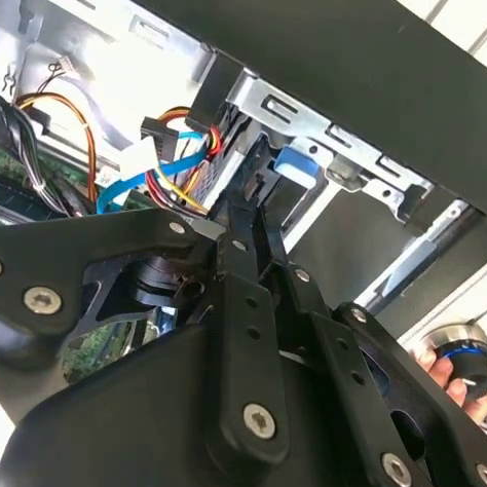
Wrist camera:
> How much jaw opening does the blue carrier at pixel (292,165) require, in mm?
11 mm
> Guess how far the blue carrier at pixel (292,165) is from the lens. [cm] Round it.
15 cm
